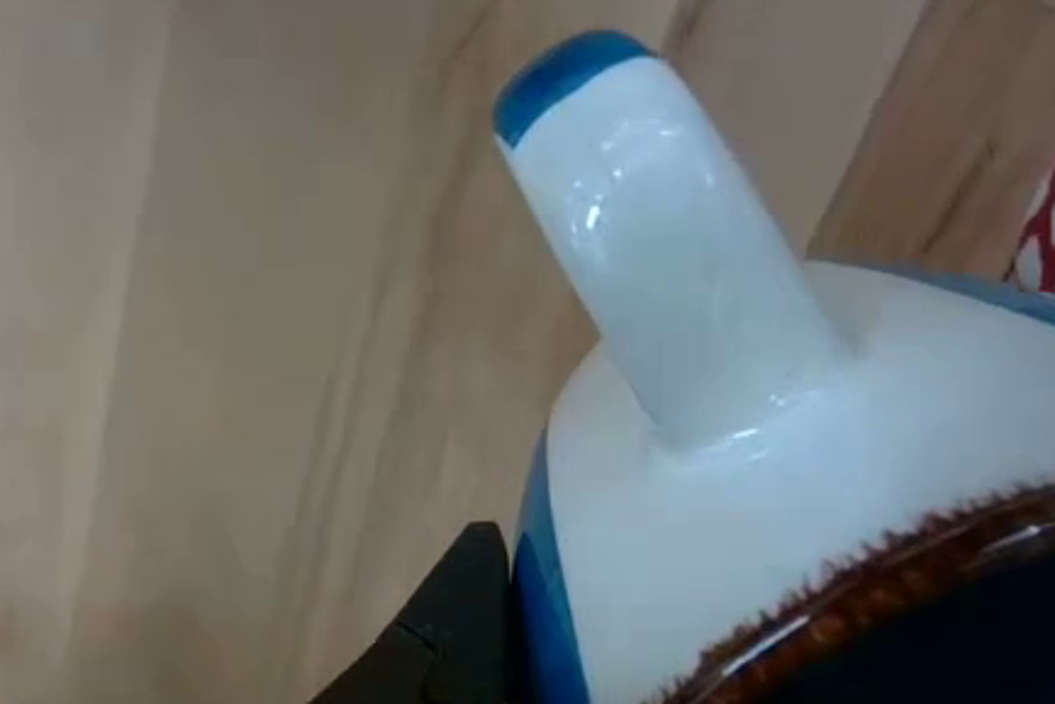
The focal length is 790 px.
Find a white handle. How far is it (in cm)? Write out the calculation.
Pixel: (651, 200)
Edge pixels: (553, 51), (763, 411)
Apparent size = √((763 - 553)² + (411 - 51)²) = 417 px
True size ≈ 3.4 cm
Distance from the camera = focal length · true size / apparent size = 790 · 3.4 / 417 = 6.4 cm
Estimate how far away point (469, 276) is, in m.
0.17
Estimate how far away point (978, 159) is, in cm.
15.6
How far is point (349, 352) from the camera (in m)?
0.17
